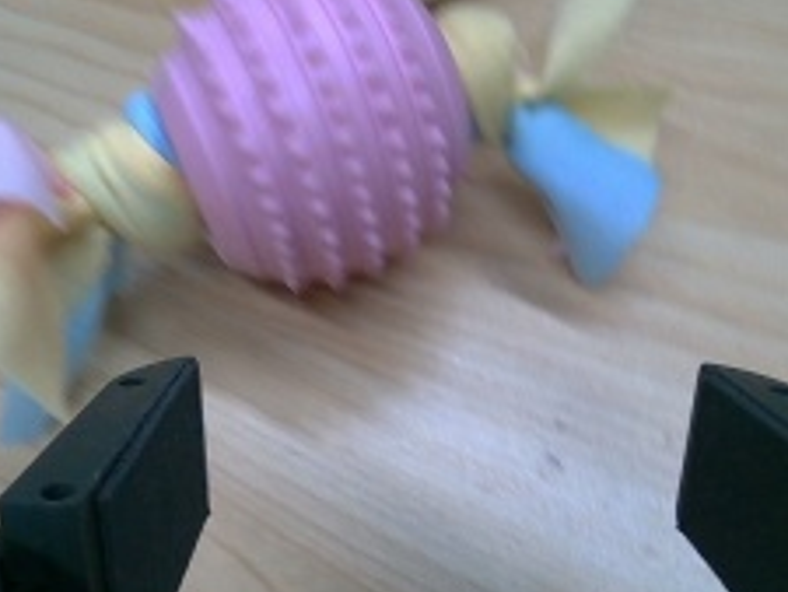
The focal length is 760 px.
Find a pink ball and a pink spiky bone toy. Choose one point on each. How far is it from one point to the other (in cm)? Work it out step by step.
Pink ball: at (313, 106), depth ≈ 11.6 cm
Pink spiky bone toy: at (285, 152), depth ≈ 11.7 cm
Difference across the image ≈ 0.8 cm
Depth difference = 11.7 − 11.6 = 0.1 cm
Distance = √(difference across the image² + depth difference²) = √(0.8² + 0.1²) = 0.8 cm
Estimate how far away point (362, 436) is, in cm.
14.4
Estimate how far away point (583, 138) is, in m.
0.14
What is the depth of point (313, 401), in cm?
14.8
